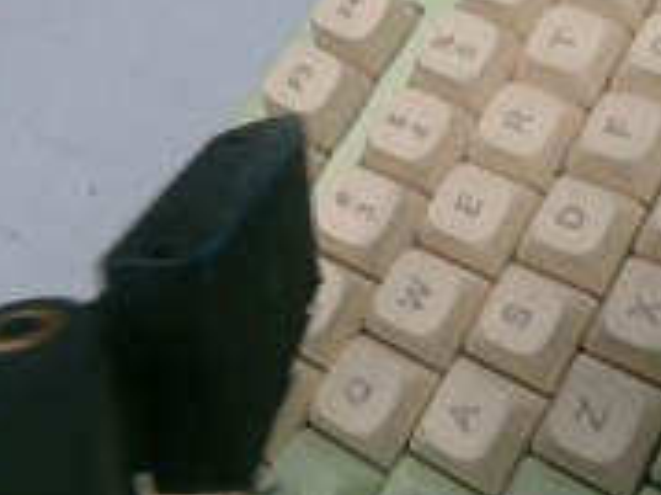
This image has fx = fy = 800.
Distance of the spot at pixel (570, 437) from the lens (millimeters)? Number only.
118
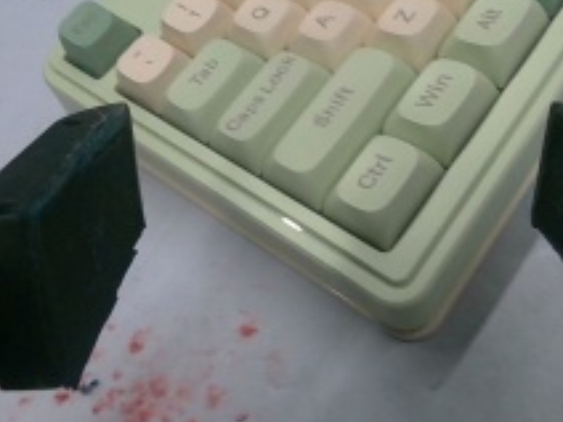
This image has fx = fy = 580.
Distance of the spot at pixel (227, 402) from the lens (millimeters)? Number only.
142
